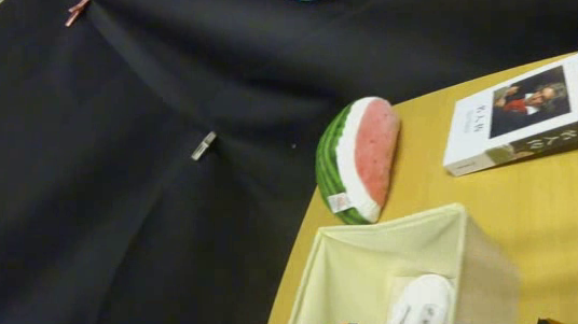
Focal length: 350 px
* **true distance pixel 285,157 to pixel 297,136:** 10 cm.
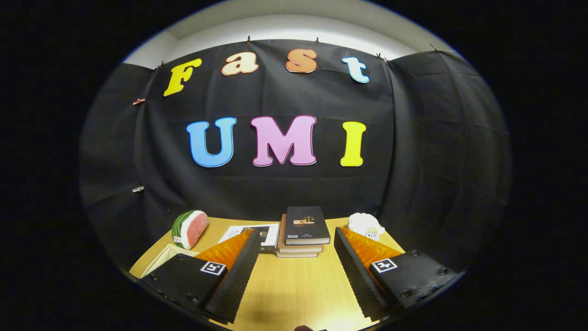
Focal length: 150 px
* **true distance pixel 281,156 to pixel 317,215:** 41 cm.
